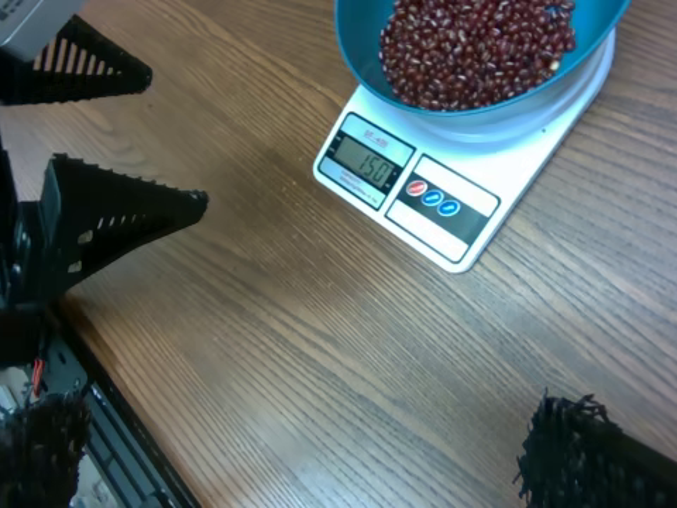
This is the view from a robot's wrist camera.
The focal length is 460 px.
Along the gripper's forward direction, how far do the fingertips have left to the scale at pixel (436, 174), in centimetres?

25.7 cm.

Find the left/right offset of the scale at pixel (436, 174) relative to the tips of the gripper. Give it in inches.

From here, 3.5 in to the right.

